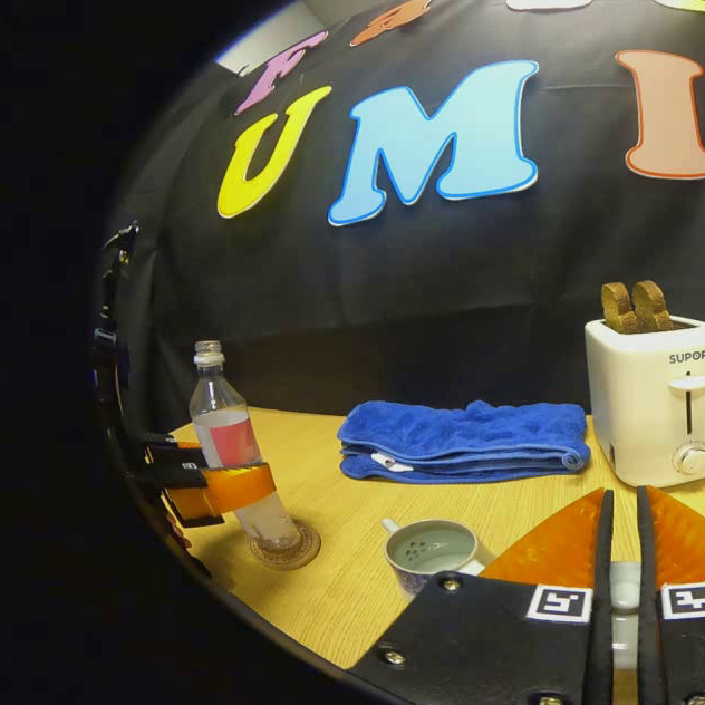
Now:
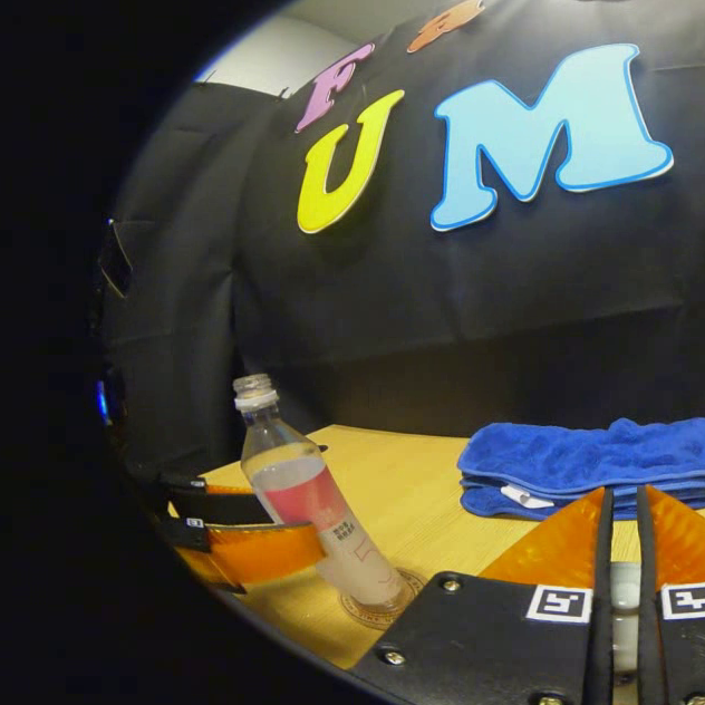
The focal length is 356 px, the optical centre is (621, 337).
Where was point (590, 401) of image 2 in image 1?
[448, 385]
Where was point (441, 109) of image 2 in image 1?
[356, 110]
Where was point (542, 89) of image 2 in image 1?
[444, 101]
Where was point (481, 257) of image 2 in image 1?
[367, 251]
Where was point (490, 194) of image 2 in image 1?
[380, 196]
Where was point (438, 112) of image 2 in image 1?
[353, 112]
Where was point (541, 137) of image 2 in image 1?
[432, 147]
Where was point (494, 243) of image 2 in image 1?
[379, 240]
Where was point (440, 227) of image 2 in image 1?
[335, 222]
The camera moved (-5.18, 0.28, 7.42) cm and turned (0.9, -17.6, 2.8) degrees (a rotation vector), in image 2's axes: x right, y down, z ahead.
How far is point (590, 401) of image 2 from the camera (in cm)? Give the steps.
Same point in image 1: (448, 385)
Lens distortion: too large to triangulate
Depth by eye ≈ 46.6 cm
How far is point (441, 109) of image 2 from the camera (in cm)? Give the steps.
Same point in image 1: (356, 110)
Lens distortion: too large to triangulate
Depth by eye ≈ 43.5 cm
